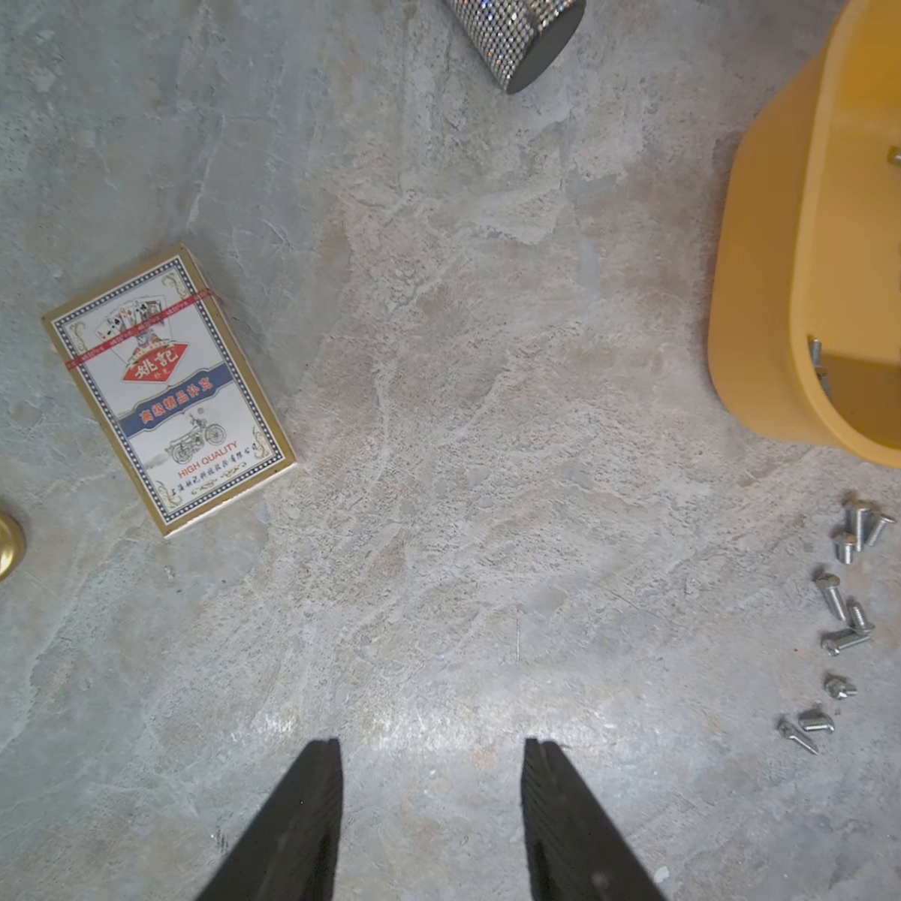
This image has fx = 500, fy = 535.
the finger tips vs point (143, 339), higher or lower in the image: lower
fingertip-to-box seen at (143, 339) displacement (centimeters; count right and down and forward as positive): (-10.9, -4.3, 12.3)
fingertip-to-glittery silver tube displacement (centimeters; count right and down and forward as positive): (2.8, -13.7, 16.6)
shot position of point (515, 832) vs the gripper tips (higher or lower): lower
